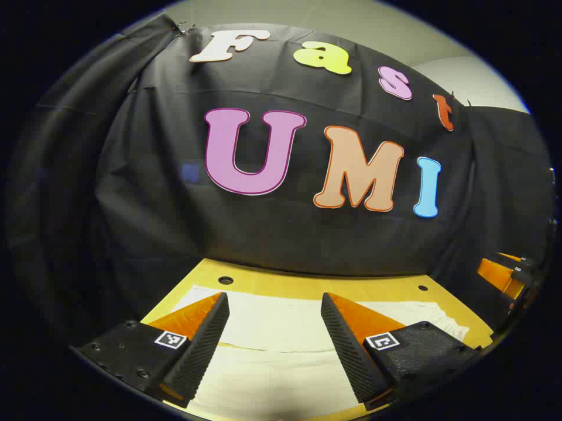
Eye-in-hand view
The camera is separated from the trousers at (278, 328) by 36.7 cm.
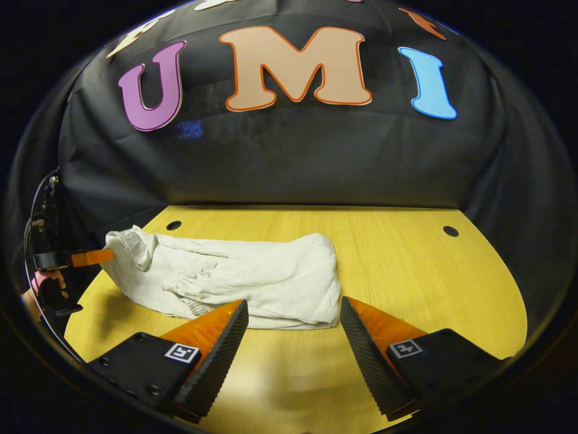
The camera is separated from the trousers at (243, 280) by 31.6 cm.
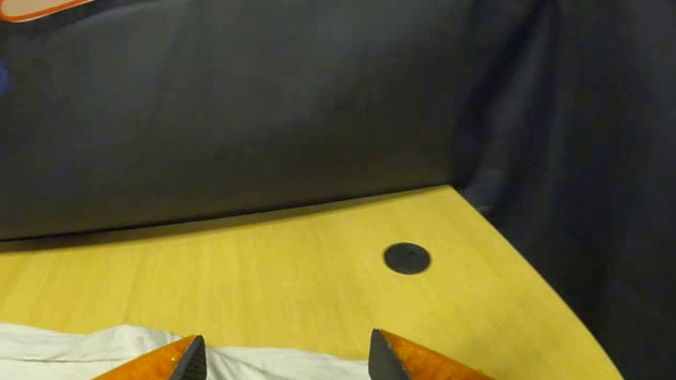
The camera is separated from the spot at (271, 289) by 33.7 cm.
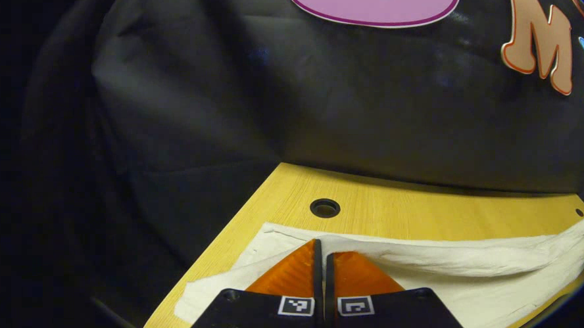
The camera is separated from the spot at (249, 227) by 31.7 cm.
